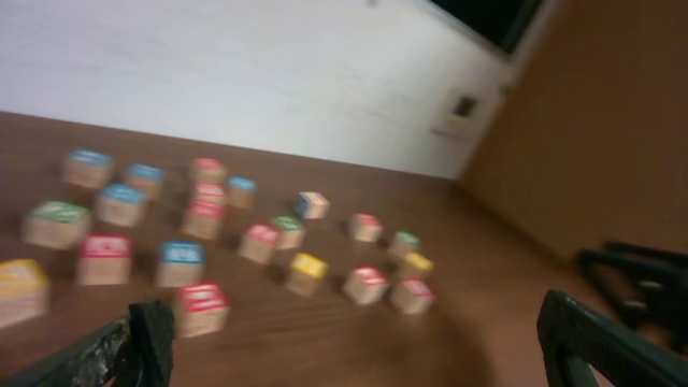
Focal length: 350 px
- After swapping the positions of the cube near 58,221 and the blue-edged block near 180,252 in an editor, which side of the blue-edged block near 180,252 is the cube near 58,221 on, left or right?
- right
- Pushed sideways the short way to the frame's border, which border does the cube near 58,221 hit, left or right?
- left
